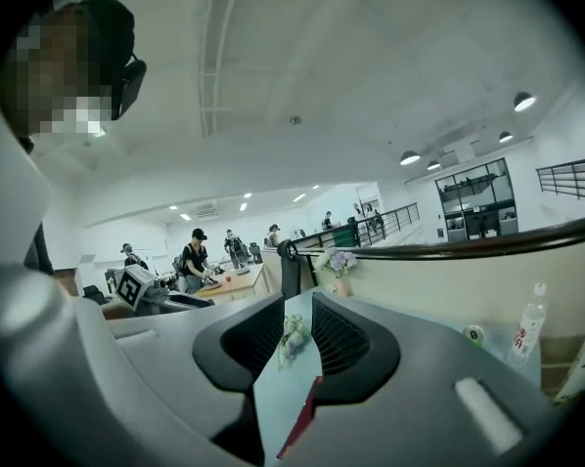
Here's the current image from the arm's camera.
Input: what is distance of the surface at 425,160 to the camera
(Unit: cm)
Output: 397.4 centimetres.
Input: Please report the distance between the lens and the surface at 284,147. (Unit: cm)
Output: 283.8 centimetres.
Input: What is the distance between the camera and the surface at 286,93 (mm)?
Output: 1865 millimetres.
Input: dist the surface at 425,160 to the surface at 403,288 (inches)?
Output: 253.5 inches.
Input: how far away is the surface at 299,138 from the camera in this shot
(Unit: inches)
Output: 115.9 inches.
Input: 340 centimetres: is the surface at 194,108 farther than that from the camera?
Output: No.
